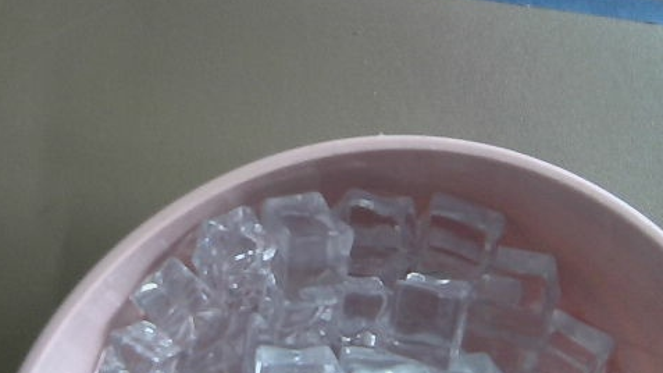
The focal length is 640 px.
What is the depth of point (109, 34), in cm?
25.6
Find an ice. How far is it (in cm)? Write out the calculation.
Location: (463, 230)
Edge pixels: (420, 228), (494, 254)
Size in pixels = √((494 - 420)² + (254 - 228)²) = 78 px
Physical size ≈ 2.4 cm
Distance = focal length · physical size / size in pixels = 640 · 2.4 / 78 = 19.7 cm
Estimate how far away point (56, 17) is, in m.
0.26
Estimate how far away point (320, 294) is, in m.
0.20
